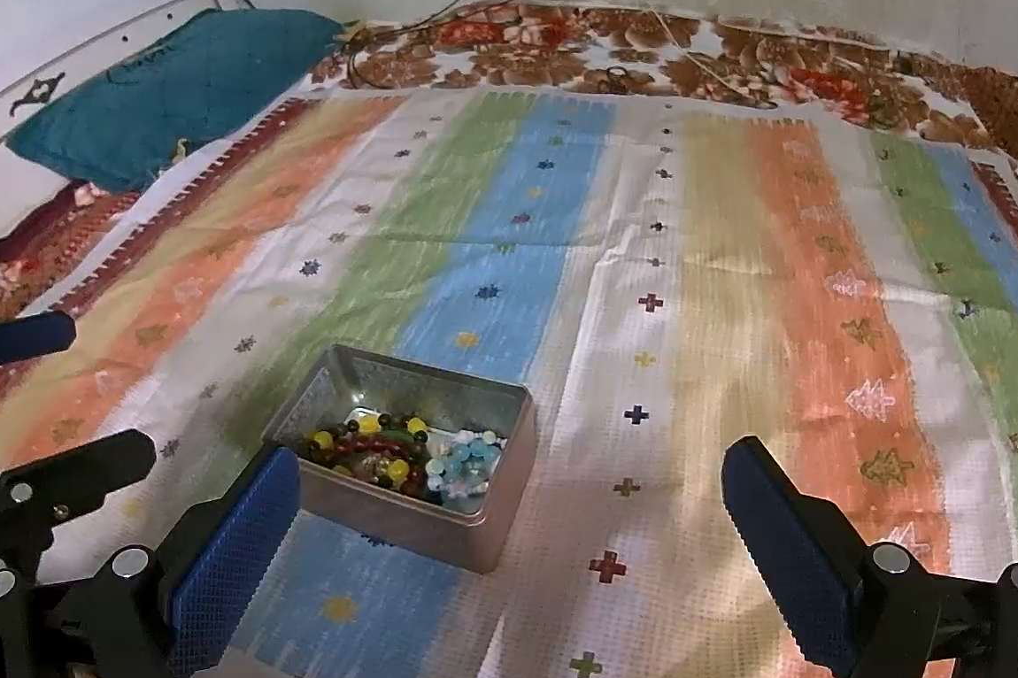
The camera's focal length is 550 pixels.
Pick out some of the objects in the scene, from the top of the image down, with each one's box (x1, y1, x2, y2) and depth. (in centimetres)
- teal pillow: [7, 9, 341, 192], 70.6 cm
- gray metal box: [266, 344, 536, 574], 36.1 cm

